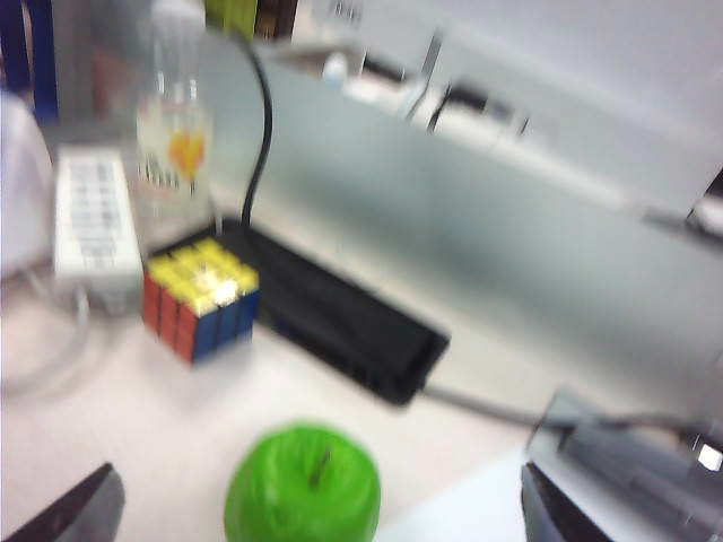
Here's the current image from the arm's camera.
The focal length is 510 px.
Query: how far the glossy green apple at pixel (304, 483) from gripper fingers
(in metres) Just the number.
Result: 0.167
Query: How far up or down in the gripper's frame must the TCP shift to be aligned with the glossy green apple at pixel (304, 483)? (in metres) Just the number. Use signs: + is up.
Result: -0.136
